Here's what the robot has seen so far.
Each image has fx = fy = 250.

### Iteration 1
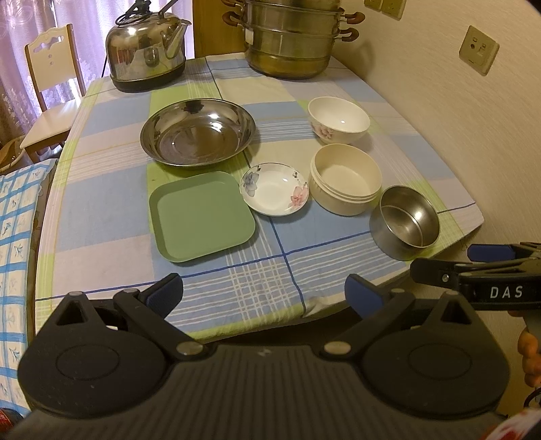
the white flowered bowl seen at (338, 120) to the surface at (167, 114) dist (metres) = 0.345
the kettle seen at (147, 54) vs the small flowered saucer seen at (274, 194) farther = kettle
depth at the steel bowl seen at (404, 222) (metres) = 0.375

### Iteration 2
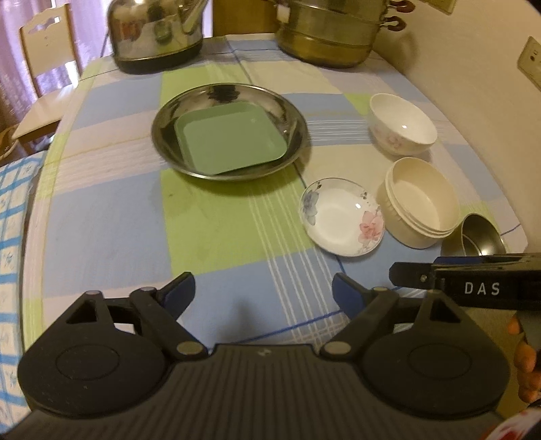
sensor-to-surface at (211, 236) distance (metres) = 0.265
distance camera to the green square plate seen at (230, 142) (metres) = 0.337

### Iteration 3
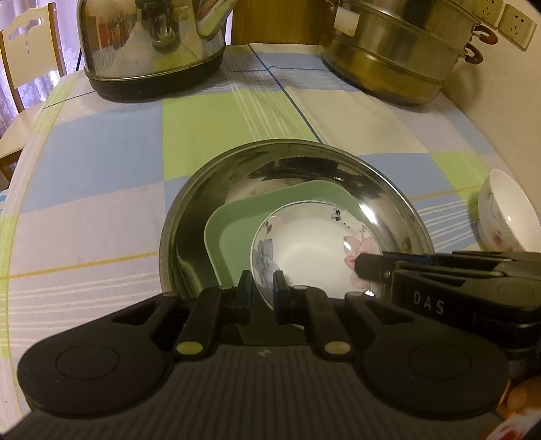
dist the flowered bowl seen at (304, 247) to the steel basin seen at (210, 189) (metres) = 0.083
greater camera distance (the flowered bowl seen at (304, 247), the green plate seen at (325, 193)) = green plate
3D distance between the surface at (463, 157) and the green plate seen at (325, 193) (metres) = 0.304

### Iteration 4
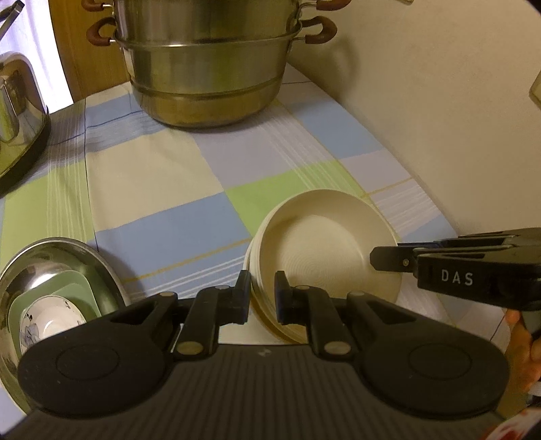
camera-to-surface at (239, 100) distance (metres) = 0.315
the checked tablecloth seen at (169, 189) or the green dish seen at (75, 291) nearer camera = green dish

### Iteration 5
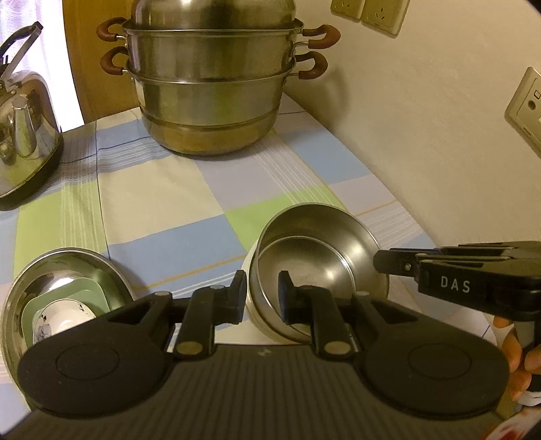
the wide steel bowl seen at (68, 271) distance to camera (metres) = 0.232
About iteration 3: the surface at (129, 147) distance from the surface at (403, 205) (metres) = 0.277

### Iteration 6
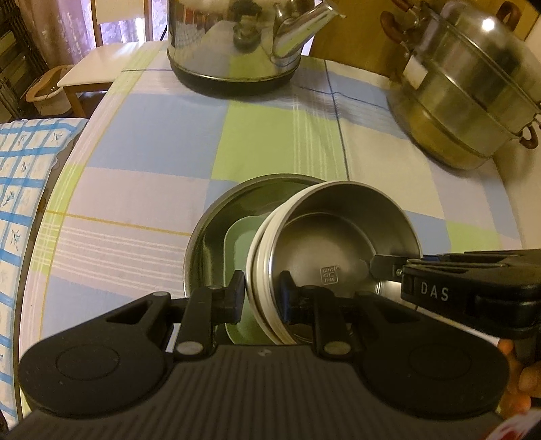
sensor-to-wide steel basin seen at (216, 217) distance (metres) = 0.236
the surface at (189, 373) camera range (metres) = 0.050
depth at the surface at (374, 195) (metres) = 0.156
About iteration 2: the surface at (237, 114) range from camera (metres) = 0.370
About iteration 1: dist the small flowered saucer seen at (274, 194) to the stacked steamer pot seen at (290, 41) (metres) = 0.420
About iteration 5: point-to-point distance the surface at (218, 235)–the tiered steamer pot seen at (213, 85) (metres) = 0.197
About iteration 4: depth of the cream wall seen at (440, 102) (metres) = 0.275
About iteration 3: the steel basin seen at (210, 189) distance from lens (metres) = 0.186
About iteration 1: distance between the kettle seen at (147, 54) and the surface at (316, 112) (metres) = 0.437
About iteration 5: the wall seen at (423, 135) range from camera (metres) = 0.333
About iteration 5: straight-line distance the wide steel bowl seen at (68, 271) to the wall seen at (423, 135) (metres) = 0.540
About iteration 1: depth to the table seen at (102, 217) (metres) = 0.339
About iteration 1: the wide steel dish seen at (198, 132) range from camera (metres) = 0.459
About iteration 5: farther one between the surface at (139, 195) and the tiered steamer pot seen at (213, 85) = surface at (139, 195)
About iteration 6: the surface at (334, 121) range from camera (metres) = 0.365
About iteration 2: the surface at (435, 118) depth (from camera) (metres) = 0.456
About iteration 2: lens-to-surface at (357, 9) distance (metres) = 0.363
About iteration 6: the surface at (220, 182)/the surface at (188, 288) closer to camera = surface at (188, 288)
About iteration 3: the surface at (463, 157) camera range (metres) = 0.316
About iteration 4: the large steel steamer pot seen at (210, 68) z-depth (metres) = 0.261
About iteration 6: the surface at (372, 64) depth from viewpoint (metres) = 0.447
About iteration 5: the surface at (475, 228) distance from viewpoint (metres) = 0.288
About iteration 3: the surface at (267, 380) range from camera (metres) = 0.049
